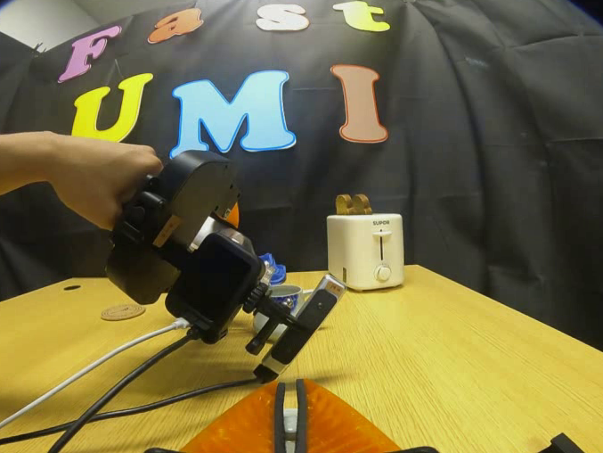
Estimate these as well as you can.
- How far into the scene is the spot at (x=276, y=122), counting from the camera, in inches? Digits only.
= 29.0
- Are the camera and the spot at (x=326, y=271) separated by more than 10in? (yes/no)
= yes
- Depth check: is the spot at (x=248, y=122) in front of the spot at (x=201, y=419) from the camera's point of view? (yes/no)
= no
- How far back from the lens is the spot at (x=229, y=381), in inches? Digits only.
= 9.5
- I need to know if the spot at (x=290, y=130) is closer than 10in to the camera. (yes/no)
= no
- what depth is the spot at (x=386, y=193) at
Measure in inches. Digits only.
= 30.4
